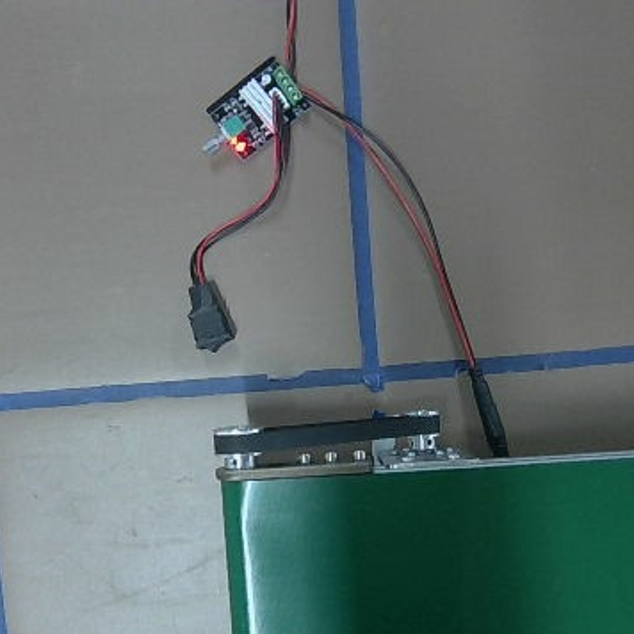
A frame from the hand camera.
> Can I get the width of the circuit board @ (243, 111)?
About 0.031 m
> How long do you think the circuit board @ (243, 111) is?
About 0.050 m
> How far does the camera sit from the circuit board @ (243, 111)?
About 0.473 m
